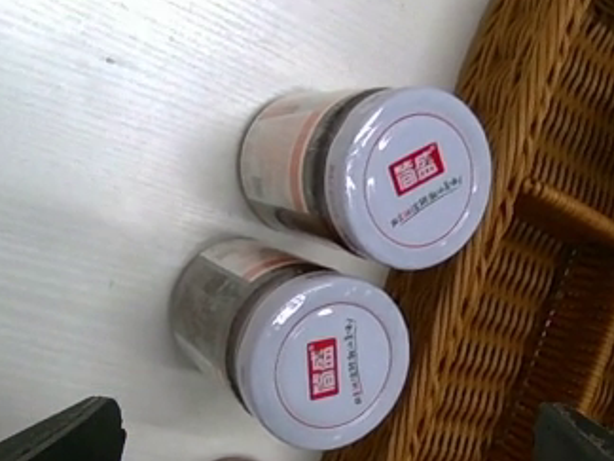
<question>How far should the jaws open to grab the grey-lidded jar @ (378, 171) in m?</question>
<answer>About 0.055 metres across.</answer>
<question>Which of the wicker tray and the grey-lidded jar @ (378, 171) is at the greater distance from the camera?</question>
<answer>I think the wicker tray.</answer>
